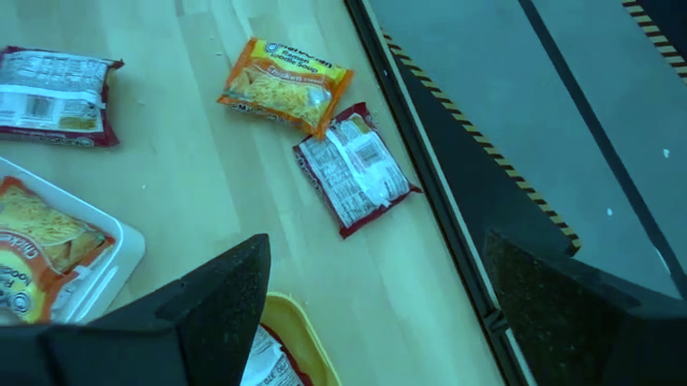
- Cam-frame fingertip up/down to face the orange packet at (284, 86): up
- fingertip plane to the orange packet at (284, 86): 35.5 centimeters
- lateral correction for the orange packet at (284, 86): left
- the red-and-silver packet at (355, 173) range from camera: 42.5 centimeters
